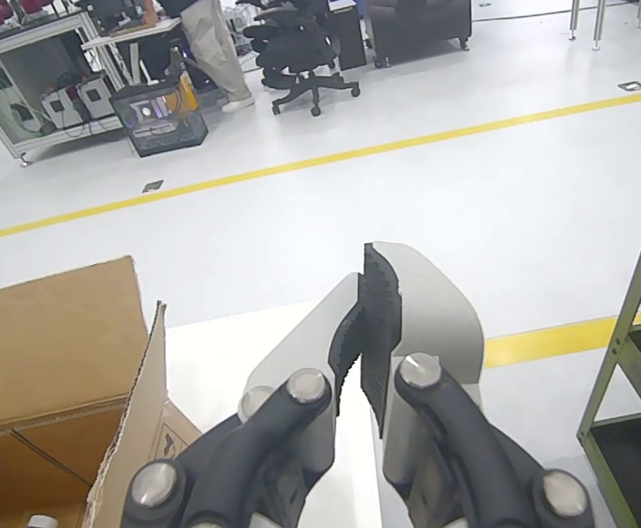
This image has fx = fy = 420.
how far the spot at pixel 93,42 from the spot at pixel 344,262
[metres] No need to be exact. Format: JSON
Answer:
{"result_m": 2.5}
Estimate the camera's range to the spot at pixel 152,105. [metres] No need to be exact. Format: JSON
Answer:
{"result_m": 2.9}
Guess how far the spot at pixel 9,474 is from the lens. [metres] No need to be exact. Format: JSON
Answer:
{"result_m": 0.4}
